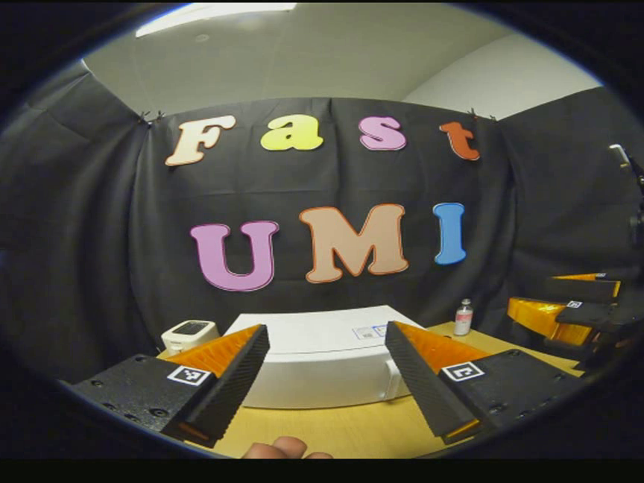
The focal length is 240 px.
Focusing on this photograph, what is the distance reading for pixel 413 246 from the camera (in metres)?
0.784

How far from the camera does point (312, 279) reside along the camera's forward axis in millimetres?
716

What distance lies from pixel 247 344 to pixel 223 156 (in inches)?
29.45

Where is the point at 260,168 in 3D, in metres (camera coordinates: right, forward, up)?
(-0.198, 0.713, 0.264)

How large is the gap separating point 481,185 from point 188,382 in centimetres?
109.6

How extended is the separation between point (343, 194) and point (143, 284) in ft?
2.550

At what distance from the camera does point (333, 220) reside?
0.734 meters

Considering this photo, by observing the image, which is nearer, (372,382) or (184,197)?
(372,382)

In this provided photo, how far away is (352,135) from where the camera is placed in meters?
0.760

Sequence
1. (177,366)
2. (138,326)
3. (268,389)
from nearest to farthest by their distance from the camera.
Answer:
(177,366) → (268,389) → (138,326)

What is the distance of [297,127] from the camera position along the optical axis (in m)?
0.734

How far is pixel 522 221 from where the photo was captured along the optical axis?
0.756 metres

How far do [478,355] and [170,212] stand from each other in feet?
2.738

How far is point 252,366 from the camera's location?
0.350ft

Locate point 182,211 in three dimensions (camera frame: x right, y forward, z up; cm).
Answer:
(-44.8, 66.9, 10.8)

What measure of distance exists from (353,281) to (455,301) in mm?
405

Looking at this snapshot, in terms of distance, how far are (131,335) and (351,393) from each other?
0.832 m

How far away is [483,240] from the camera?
778 millimetres

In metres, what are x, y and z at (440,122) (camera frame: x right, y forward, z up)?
(0.512, 0.818, 0.580)

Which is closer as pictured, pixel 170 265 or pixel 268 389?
pixel 268 389

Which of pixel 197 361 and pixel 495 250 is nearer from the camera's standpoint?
pixel 197 361

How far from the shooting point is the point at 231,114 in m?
0.703

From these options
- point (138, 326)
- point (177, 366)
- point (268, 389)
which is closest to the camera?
point (177, 366)
